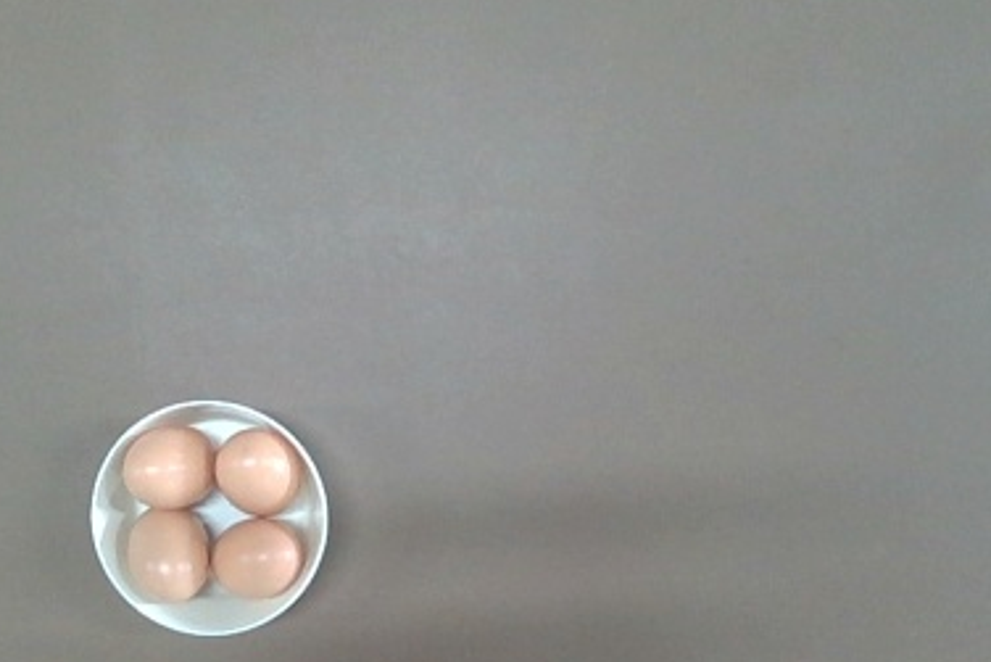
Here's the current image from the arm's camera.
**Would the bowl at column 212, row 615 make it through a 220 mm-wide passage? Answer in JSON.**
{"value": true}

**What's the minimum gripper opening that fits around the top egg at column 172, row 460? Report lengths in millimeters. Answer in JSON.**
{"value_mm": 44}

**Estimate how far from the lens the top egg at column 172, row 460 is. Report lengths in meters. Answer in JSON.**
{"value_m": 0.502}

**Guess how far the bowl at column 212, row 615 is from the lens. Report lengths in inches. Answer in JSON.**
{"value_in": 20.5}

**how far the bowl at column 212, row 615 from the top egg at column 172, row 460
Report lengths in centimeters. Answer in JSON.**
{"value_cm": 8.3}

